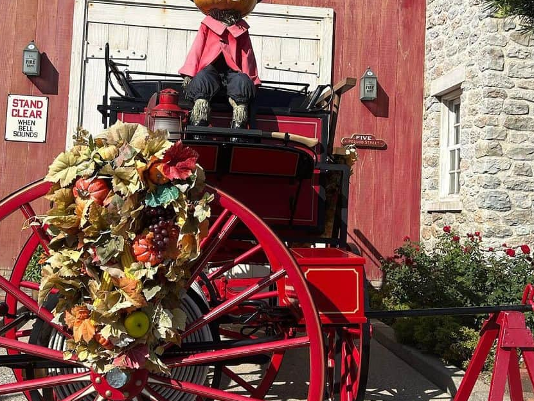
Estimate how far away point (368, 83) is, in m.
7.855
